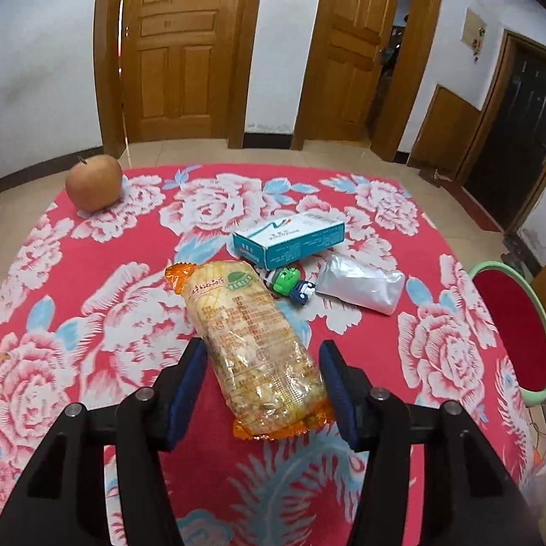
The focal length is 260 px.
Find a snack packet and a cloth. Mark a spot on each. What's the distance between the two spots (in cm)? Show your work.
Snack packet: at (269, 380), depth ~ 10.2 cm
Cloth: at (87, 319), depth ~ 16.8 cm
Offset across the image ~ 14.3 cm
Depth offset = 16.8 - 10.2 = 6.6 cm
Straight-line distance = sqrt(offset across the image**2 + depth offset**2) = sqrt(14.3**2 + 6.6**2) = 15.7 cm
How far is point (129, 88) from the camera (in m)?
1.270
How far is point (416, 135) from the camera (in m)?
1.754
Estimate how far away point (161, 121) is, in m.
1.534
